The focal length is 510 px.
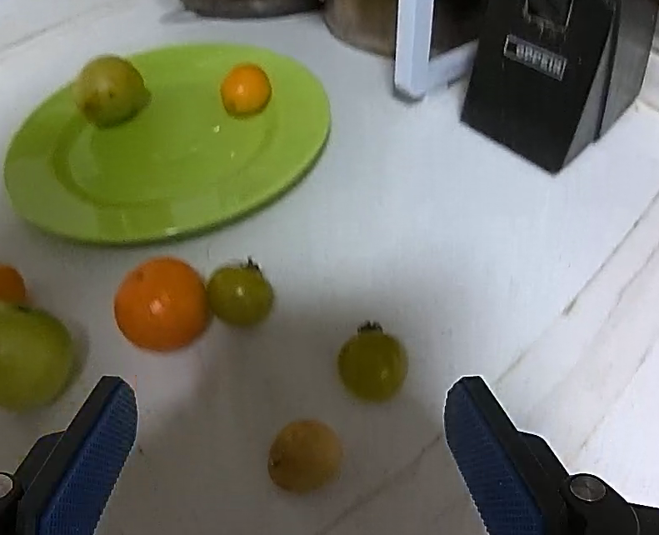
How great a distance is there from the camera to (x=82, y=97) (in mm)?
305

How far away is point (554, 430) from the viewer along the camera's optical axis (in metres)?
0.198

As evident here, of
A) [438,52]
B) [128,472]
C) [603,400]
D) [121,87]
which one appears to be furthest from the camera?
[438,52]

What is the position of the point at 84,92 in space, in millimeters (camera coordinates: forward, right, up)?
(304, -165, 118)

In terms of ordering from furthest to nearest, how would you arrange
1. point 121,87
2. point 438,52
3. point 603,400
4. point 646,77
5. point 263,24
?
point 263,24 → point 646,77 → point 438,52 → point 121,87 → point 603,400

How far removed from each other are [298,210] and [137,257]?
9.2 cm

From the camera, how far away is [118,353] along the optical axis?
0.724ft

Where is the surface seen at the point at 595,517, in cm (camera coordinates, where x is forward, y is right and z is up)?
(6.7, 4.3, -4.0)

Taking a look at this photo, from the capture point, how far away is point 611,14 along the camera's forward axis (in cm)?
22.6

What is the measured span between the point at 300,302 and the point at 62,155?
0.200m

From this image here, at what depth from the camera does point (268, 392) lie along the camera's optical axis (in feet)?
0.695

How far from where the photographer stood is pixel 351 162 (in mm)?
311

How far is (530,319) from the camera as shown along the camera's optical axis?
23.6 centimetres

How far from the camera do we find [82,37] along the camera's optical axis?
456mm

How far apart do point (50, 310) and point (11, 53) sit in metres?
0.391

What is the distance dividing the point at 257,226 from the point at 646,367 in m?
0.216

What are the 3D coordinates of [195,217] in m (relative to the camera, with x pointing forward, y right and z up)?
(0.256, -0.068, 0.026)

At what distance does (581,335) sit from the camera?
229mm

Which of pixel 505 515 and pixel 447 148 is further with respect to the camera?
pixel 447 148

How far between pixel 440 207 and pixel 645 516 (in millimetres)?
230

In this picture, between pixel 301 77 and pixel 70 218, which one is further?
pixel 301 77

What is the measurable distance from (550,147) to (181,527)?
0.946 ft

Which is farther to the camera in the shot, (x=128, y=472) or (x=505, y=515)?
(x=128, y=472)
